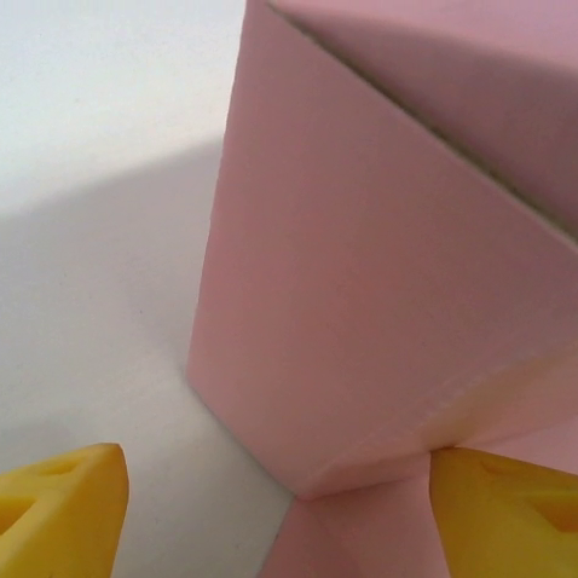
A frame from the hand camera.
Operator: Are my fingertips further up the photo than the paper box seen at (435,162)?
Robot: No.
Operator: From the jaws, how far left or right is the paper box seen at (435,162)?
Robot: 0.015 m right.
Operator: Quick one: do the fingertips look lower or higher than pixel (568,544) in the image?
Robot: Higher.
